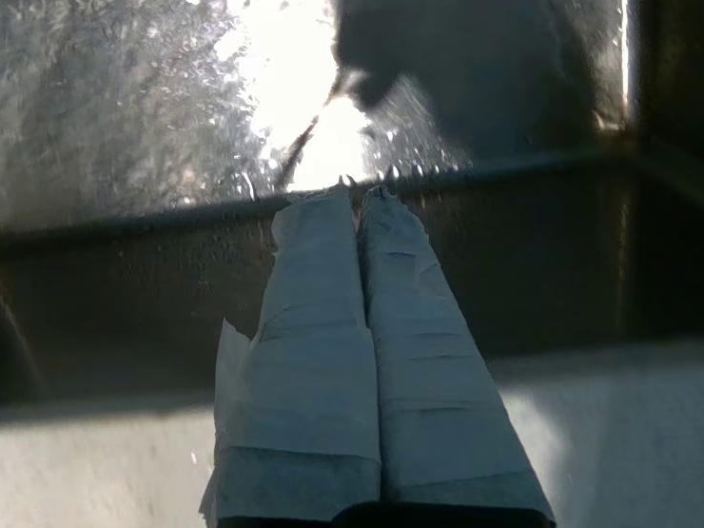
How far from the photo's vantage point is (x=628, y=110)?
0.388 m

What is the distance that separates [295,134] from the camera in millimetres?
403

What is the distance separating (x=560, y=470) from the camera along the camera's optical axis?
239mm

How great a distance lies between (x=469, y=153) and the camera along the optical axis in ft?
1.318

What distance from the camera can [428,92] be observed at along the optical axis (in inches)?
15.43

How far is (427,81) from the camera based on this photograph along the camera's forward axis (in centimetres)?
39.0

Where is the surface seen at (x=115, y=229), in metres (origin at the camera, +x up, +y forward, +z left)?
(0.025, 0.423, 0.169)

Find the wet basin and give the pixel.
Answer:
(108,71)

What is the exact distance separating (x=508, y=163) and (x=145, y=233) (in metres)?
0.249

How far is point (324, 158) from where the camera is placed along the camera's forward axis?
1.337 ft

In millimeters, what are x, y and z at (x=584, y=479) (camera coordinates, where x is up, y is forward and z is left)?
(-80, 240, -86)

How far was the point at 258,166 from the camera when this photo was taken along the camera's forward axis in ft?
1.351
